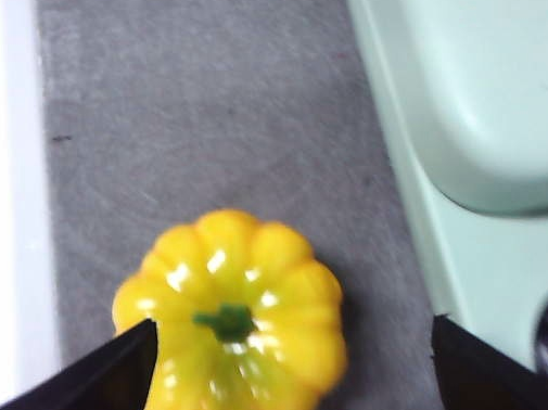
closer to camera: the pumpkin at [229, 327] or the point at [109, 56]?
The pumpkin at [229, 327]
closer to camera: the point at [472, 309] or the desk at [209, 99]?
The point at [472, 309]
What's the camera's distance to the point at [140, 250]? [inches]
8.5 in
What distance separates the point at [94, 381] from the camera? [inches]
3.6 in
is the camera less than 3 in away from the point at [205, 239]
Nope
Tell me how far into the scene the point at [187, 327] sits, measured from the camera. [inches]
6.1 in
